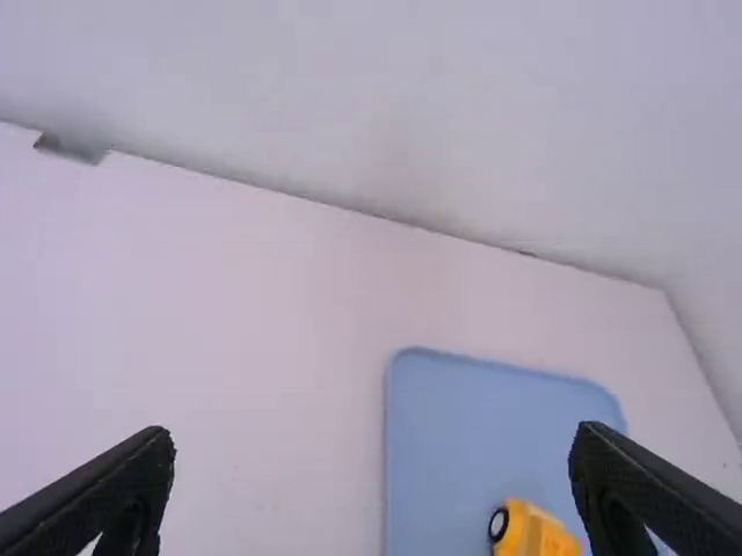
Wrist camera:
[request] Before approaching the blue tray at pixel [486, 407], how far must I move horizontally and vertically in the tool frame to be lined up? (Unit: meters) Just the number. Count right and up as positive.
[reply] [0.113, -0.241]
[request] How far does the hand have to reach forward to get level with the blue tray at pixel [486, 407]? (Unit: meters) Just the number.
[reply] 0.289
